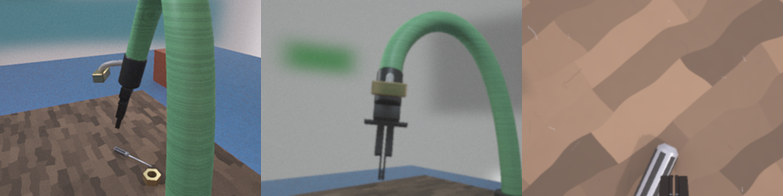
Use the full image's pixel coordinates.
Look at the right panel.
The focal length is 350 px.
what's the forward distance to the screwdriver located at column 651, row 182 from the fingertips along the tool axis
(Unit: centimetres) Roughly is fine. ~6 cm
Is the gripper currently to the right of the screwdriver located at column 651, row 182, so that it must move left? Yes
